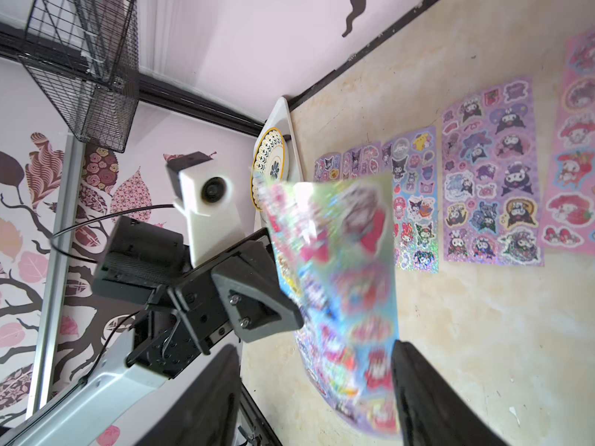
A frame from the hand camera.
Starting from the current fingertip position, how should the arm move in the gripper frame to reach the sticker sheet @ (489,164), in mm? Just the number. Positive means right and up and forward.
+174, +17, +186
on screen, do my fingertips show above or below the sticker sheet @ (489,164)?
below
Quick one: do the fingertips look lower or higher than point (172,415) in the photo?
higher
